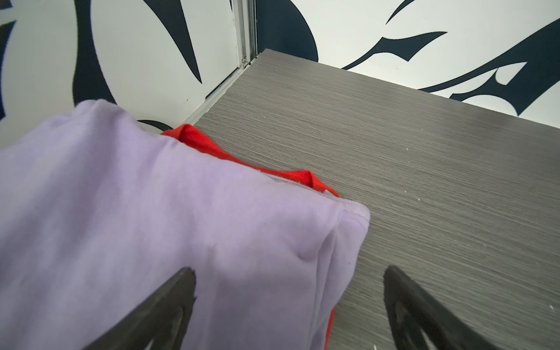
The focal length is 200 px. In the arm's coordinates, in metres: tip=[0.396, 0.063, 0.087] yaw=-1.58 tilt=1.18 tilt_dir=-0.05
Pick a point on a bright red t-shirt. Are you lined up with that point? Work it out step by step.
Bright red t-shirt: at (194, 139)
Spot straight below the gripper: (281, 290)
Gap right in the picture ≈ -0.101 m
Gap up in the picture ≈ 0.153 m
Picture right, in the arm's axes = (cos(yaw), sin(yaw)) = (cos(-1.58), sin(-1.58)) = (-0.009, -1.000)
Picture up, in the arm's axes = (-sin(yaw), cos(yaw)) = (1.000, -0.009)
Move = gap right × picture right + gap up × picture up = -0.101 × (-0.009, -1.000) + 0.153 × (1.000, -0.009) = (0.154, 0.100) m
Goal = tip + move = (0.396, 0.063) + (0.154, 0.100) = (0.550, 0.163) m
Distance to move = √(0.154² + 0.100²) = 0.184 m
Lined up (within 0.02 m)? 0.184 ≥ 0.02, so no
